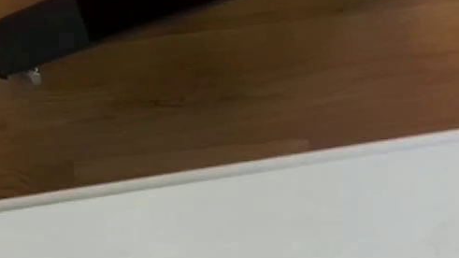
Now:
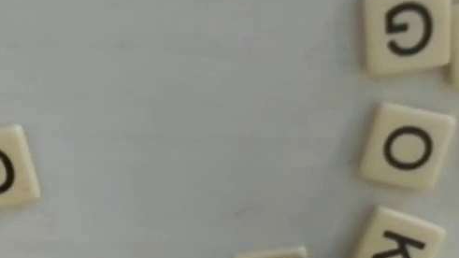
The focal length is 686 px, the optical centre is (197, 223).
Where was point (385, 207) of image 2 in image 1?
out of view
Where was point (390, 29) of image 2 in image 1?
out of view
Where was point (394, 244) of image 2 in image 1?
out of view
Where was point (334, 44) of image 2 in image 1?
out of view
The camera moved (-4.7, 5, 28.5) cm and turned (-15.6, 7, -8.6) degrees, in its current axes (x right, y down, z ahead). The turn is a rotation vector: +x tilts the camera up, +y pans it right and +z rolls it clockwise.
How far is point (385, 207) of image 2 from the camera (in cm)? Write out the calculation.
In image 1: out of view, so can't triangulate
Depth by eye: about 17.3 cm
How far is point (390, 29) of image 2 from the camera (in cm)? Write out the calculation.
In image 1: out of view, so can't triangulate
Depth by eye: about 15.5 cm
